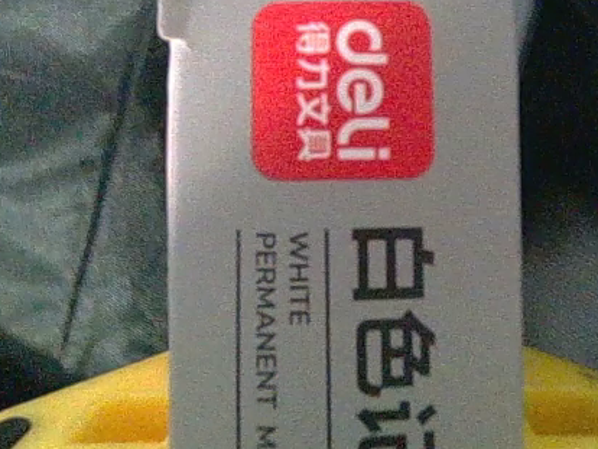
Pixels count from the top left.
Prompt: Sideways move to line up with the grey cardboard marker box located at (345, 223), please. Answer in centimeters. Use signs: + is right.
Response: -0.1

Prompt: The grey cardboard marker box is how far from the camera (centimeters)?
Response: 5.3

